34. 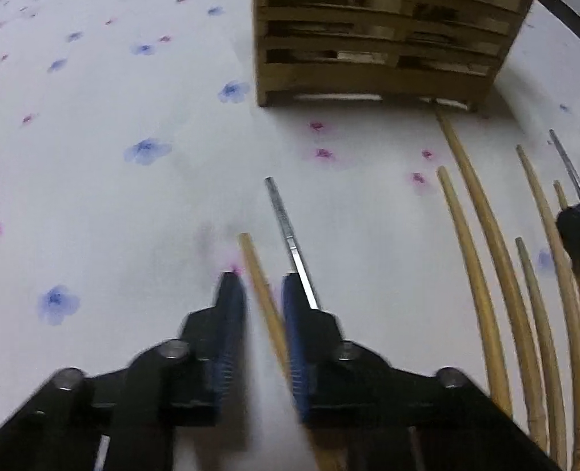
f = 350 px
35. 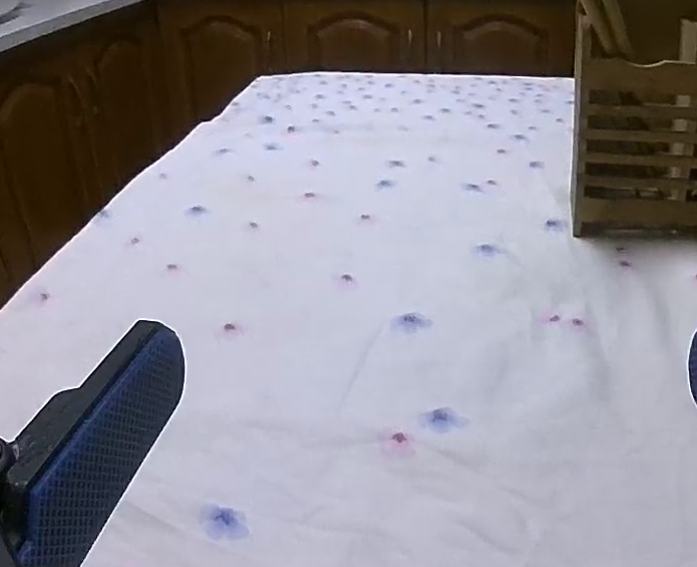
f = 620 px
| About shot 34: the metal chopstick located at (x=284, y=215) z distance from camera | 143 mm |
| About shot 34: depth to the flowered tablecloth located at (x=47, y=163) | 142 mm |
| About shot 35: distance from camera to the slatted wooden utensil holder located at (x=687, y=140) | 321 mm |
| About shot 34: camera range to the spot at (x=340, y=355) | 85 mm |
